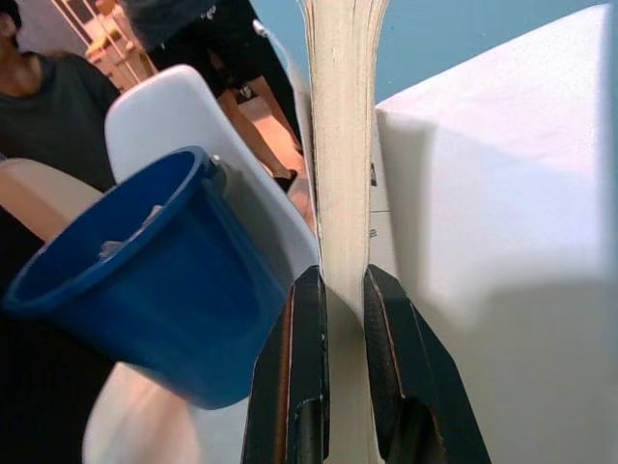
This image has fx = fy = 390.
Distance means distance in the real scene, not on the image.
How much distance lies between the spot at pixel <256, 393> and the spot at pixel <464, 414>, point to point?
3.5 centimeters.
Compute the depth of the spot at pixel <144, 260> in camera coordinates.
42.6 centimeters.
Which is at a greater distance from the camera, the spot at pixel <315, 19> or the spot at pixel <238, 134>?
The spot at pixel <238, 134>.
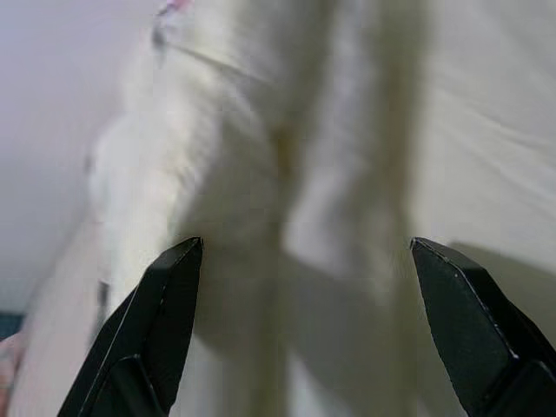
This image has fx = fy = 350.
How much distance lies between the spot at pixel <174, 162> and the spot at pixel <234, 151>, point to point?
1.9 centimeters.
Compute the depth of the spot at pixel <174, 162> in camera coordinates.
11.1 centimeters.
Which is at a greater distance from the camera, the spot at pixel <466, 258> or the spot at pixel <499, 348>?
The spot at pixel <466, 258>.
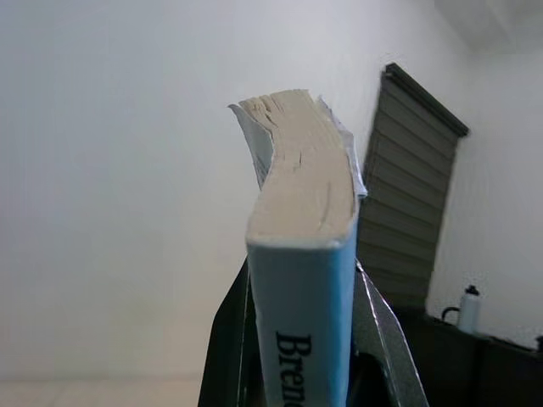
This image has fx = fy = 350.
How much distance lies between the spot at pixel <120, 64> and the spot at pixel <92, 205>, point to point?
33.6 centimeters.
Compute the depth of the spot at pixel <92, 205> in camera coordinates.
80.1 centimeters.
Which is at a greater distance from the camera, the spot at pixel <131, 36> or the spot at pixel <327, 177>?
The spot at pixel <131, 36>.
